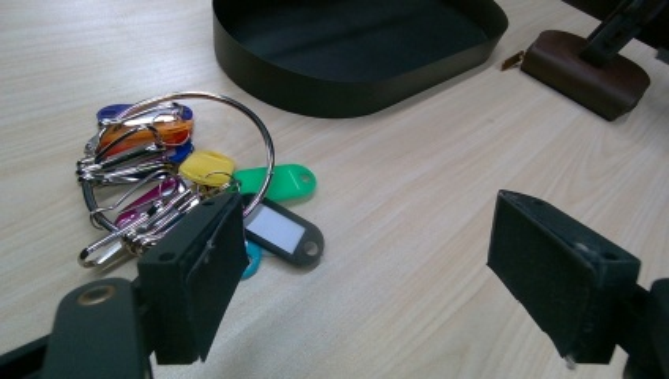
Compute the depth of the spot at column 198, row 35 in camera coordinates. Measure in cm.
~25.3 centimetres.

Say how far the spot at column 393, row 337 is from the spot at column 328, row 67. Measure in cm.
~19.8 centimetres.

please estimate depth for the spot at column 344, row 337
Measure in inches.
~5.7 inches.

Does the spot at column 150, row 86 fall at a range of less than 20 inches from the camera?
Yes.

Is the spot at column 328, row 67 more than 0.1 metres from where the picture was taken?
Yes.

